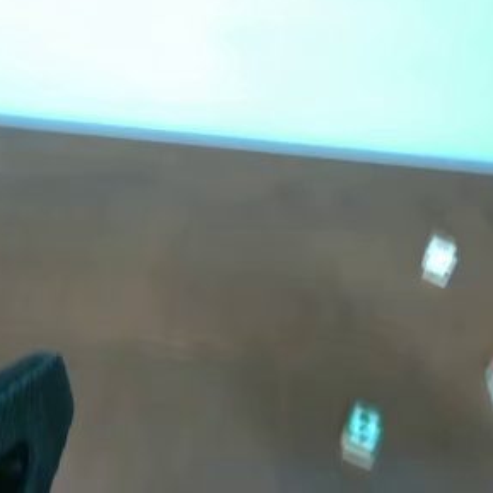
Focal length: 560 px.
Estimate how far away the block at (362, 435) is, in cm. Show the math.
Real size ≈ 5.4 cm
Edge pixels: (352, 463), (373, 408)
Apparent size = √((373 − 352)² + (463 − 408)²) = 59 px
Depth = focal length × real size / apparent size = 560 × 5.4 / 59 = 51.3 cm
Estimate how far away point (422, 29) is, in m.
0.725
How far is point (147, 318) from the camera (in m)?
0.601
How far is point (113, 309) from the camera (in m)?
0.604
